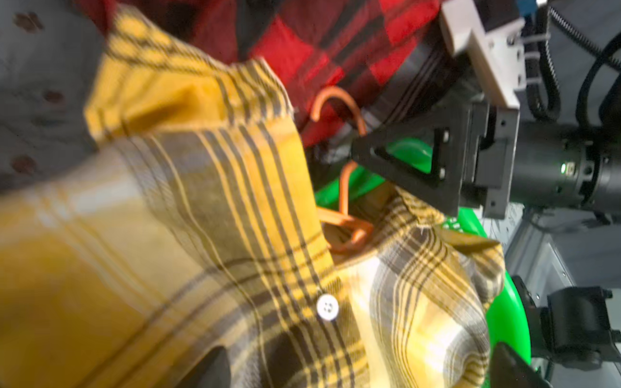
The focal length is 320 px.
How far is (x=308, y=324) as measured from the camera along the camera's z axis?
0.17 metres

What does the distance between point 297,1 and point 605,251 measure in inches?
31.04

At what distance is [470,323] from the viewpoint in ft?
0.84

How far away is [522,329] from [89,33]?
484mm

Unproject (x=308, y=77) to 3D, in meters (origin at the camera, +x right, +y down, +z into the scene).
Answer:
(0.000, -0.061, 0.180)

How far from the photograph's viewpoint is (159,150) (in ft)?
0.41

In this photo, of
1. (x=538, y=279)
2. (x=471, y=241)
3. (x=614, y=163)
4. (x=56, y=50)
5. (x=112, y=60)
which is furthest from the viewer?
(x=538, y=279)

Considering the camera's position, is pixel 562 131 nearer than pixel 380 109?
Yes

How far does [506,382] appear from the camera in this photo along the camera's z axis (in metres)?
0.08

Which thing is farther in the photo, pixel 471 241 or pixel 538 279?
pixel 538 279

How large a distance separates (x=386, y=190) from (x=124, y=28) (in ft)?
0.58

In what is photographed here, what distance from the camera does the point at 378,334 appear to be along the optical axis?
0.21 meters

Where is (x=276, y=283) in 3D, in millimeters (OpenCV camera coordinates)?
(-15, 40, 162)

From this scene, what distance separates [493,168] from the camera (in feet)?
0.57

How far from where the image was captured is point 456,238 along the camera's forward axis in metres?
0.31

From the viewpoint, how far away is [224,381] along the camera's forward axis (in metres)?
0.10

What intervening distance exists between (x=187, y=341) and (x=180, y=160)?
0.207ft

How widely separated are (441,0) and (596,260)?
0.72m

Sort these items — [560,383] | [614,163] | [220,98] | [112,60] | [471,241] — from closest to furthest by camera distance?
[112,60], [220,98], [614,163], [471,241], [560,383]

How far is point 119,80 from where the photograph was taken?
0.12m

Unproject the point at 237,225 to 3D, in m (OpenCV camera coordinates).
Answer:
(-0.030, 0.012, 0.145)

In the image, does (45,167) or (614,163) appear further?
(45,167)

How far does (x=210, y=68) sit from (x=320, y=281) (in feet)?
0.35
